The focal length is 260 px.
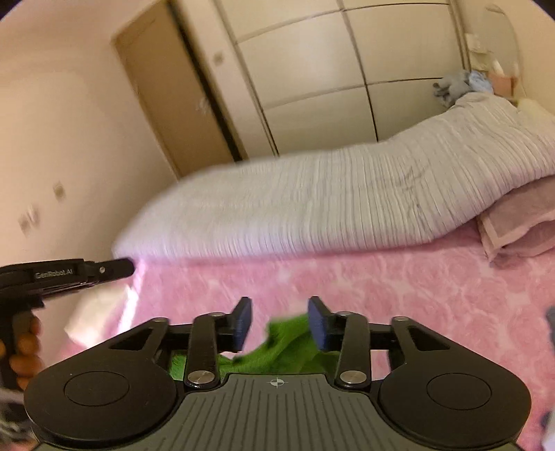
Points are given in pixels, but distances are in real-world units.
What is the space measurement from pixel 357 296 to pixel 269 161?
28.54 inches

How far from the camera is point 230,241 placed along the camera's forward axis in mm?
879

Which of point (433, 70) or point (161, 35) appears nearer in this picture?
point (433, 70)

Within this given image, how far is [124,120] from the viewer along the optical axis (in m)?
1.852

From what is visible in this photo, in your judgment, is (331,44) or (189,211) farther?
(331,44)

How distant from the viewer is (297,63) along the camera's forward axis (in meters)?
1.591

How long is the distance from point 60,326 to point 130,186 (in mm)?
1338

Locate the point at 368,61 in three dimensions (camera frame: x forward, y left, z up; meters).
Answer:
(1.430, -0.655, 1.264)

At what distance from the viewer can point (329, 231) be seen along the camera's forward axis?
2.374 feet

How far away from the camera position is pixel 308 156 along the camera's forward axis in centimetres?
102.7

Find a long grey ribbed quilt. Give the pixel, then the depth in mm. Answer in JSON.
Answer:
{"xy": [347, 198], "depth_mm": 751}

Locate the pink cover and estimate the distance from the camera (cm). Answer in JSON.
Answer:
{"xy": [399, 295], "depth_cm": 57.3}

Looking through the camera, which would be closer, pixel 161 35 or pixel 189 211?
pixel 189 211

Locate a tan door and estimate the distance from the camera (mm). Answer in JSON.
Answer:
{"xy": [173, 87], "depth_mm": 1859}

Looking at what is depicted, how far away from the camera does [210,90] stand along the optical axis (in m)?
1.857

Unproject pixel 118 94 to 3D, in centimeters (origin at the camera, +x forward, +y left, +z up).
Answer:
(175.1, 141.5, 132.0)

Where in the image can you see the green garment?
(288, 343)

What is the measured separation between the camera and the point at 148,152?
2140 mm

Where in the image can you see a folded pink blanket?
[520,222]

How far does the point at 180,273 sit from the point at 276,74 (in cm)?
163.1

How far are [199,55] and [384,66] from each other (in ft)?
4.690

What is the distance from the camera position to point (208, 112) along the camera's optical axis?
1.964 metres
